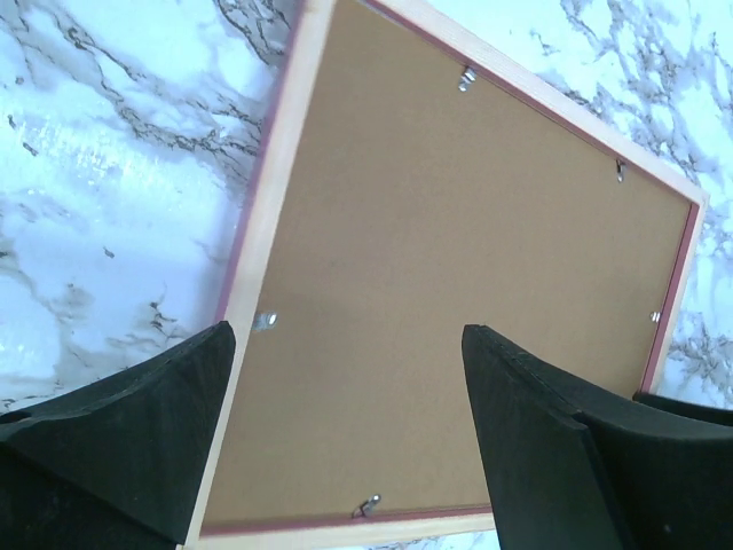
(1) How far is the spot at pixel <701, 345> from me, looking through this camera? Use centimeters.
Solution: ~52.1 centimeters
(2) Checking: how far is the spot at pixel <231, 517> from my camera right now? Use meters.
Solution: ~0.258 meters
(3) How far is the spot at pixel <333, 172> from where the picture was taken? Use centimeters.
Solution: ~25.7 centimeters
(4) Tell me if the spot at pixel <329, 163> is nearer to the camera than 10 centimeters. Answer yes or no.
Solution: no
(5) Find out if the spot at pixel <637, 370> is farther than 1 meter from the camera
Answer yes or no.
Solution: no
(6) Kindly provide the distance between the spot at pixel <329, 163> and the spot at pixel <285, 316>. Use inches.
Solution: ~3.6 inches
